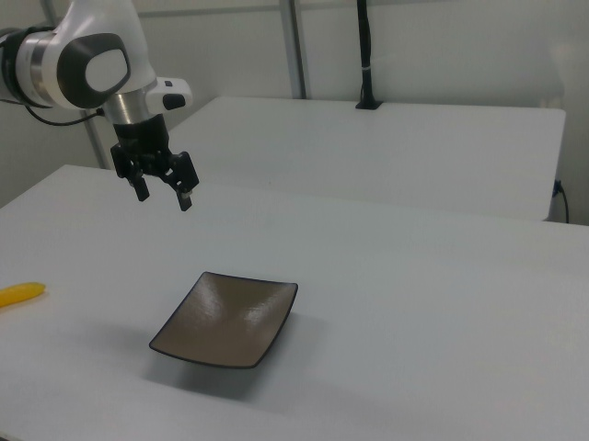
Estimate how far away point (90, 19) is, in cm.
70.7
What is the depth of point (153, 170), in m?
0.88
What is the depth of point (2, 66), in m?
0.71
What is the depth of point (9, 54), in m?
0.70
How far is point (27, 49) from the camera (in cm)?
69.5
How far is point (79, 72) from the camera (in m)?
0.68
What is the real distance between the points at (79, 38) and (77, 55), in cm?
2.7
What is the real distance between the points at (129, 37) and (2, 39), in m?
0.16
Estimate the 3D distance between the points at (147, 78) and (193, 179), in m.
0.17
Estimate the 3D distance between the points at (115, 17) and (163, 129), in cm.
18.0
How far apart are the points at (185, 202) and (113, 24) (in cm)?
29.5
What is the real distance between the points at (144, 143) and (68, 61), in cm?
18.8
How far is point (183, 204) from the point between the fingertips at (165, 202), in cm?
5.1
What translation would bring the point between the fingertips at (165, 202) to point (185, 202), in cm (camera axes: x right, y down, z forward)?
4.2, 0.1, -3.8
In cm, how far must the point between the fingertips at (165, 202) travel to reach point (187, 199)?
6.0
